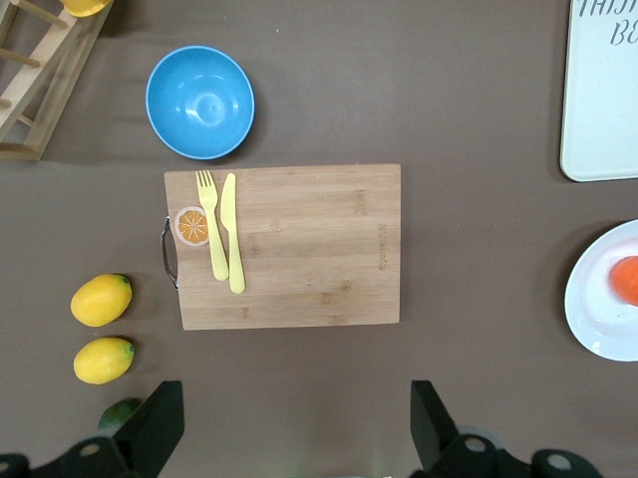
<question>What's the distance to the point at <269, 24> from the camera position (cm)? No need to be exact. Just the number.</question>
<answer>50</answer>
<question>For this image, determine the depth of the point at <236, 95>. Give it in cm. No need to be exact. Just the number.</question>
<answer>50</answer>
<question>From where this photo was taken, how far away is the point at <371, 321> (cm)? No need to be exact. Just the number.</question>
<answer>58</answer>
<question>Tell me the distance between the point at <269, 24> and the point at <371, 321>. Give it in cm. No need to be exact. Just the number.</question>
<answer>44</answer>
